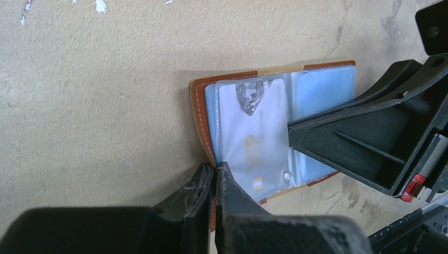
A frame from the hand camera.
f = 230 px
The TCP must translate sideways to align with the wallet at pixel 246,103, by 0.020 m right.
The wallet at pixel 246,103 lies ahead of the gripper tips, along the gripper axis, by 0.030 m.
